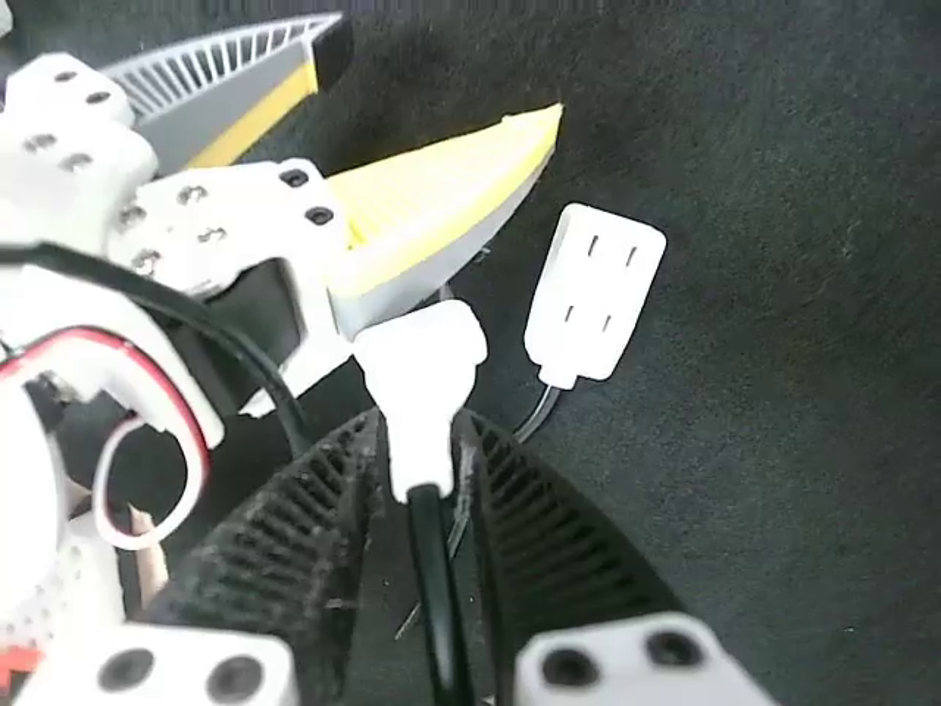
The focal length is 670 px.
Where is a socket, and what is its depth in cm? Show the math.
Location: (597, 294)
Edge pixels: (560, 387), (618, 217)
Size in the image = sqrt((618 - 560)**2 + (387 - 217)**2) = 180 px
True size ~ 5.6 cm
Depth = focal length * true size / size in the image = 670 * 5.6 / 180 = 20.8 cm
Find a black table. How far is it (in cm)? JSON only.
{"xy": [765, 441], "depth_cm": 23.5}
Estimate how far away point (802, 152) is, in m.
0.20
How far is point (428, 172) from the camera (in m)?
0.14
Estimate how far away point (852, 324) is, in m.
0.22
